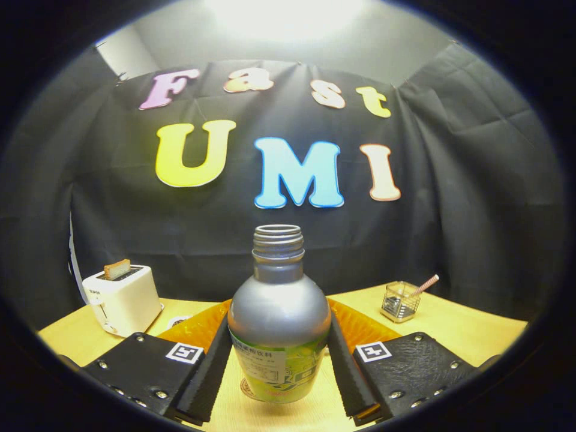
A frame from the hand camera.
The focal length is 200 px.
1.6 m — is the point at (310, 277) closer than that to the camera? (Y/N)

Y

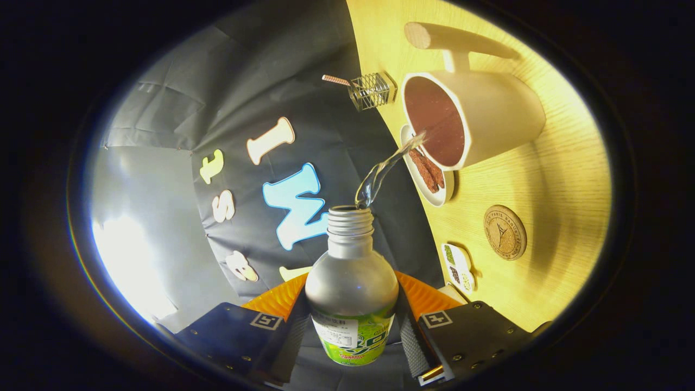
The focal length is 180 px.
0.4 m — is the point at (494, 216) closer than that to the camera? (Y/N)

Y

